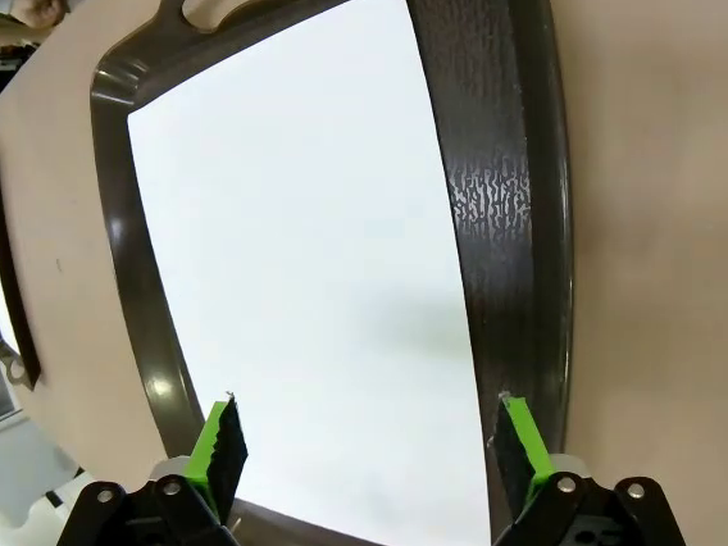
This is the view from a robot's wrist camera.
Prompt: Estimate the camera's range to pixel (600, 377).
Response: 16.8 cm.

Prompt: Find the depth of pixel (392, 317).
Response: 22.9 cm.

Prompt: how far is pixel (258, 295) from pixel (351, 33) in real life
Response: 16.1 cm.

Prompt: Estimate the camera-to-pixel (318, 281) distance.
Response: 25.0 cm.

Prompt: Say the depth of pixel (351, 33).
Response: 19.3 cm.

